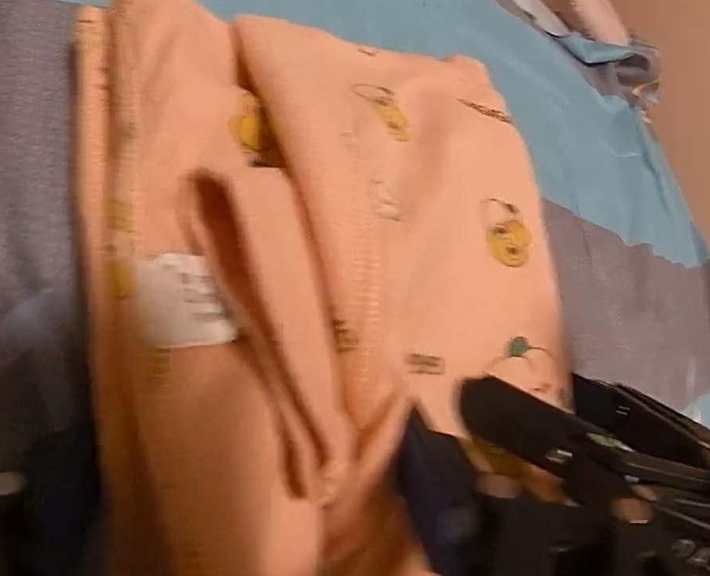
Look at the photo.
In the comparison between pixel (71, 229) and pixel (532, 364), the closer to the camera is pixel (71, 229).
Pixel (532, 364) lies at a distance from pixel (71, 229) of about 158 mm.
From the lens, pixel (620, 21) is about 709 mm away.
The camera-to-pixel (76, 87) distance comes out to 122 mm.
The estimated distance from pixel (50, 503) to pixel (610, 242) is 396 mm.
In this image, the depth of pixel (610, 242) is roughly 355 mm.
